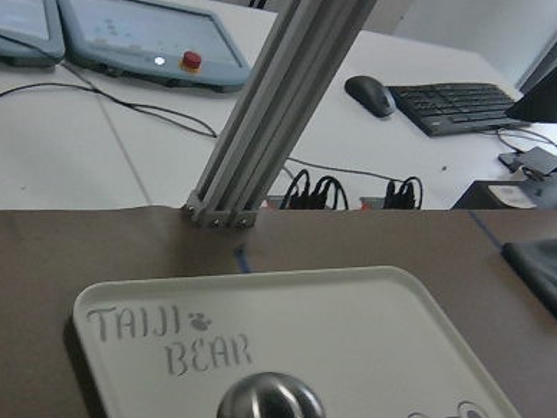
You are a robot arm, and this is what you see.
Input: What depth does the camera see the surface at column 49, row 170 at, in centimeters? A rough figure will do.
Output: 75 centimeters
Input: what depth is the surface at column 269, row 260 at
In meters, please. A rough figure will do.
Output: 0.64 meters
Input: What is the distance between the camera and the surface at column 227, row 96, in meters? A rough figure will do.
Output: 1.07 meters
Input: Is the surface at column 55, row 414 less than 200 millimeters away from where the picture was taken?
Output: no
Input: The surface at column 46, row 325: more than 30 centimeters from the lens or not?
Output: yes
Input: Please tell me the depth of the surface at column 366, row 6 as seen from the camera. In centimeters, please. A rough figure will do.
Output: 53 centimeters
